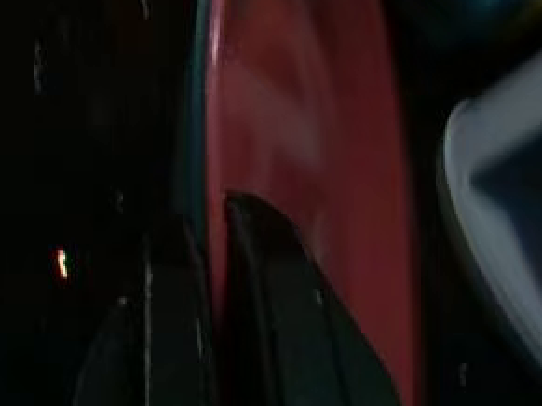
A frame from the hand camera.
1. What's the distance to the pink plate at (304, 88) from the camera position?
20.9 cm
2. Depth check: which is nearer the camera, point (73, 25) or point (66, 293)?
Point (66, 293)
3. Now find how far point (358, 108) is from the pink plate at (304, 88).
2.9 cm
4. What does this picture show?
A dark, blurry close-up of black gripper fingers against a reddish, smooth object that looks like a plate, with part of a pale object to the right.
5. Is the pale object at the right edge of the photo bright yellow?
No, it's whitish-grey.
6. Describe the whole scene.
The scene is very dim, with a dark, shiny surface in the background that has a small bright orange glint on the left. Dark gripper fingers reach up from the bottom, over a reddish, plate-like object with a teal edge beside it. A pale, curved object with a dark bluish area is partly visible on the right.
